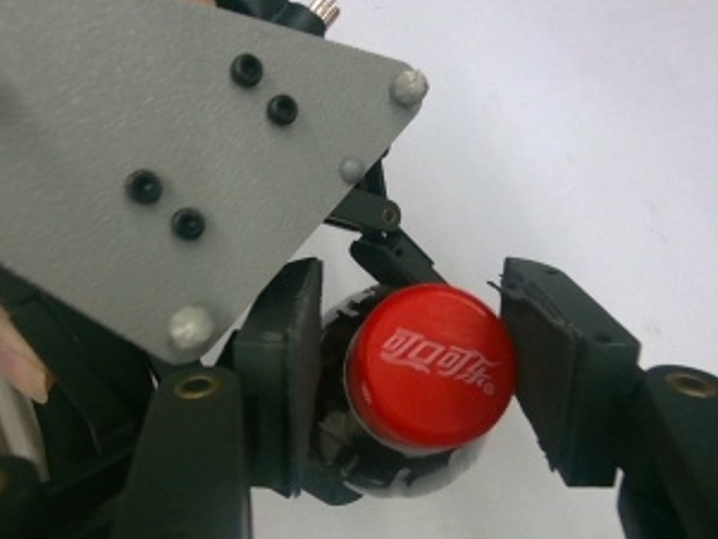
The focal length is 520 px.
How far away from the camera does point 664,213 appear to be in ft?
1.049

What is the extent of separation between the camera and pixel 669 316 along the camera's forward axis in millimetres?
302

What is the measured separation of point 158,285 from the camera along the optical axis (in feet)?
0.202

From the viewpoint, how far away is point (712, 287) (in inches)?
12.14

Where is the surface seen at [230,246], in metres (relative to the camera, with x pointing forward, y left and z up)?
(0.066, 0.016, 0.003)

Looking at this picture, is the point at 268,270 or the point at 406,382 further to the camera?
the point at 406,382

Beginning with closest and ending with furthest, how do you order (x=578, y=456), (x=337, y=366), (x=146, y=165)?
(x=146, y=165) → (x=578, y=456) → (x=337, y=366)

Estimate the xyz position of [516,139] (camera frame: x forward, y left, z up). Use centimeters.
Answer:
(32.9, -10.0, 8.3)

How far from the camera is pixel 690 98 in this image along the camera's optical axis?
0.343 metres

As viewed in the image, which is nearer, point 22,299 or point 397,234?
point 22,299

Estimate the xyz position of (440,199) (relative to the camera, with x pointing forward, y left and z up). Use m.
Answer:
(0.315, -0.049, 0.043)

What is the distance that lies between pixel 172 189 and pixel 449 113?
0.296m

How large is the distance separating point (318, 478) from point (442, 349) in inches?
2.95

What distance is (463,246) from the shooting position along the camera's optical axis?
308 mm

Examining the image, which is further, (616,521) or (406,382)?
(616,521)

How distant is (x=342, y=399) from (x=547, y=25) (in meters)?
0.323

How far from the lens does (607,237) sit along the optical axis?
0.314m

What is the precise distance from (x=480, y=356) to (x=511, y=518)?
0.213 meters

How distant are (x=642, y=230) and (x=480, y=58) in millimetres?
152

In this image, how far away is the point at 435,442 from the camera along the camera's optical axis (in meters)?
0.094

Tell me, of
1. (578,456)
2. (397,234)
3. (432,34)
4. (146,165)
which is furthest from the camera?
(432,34)

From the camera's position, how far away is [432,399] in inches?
3.71

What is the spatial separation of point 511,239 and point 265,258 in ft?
0.867
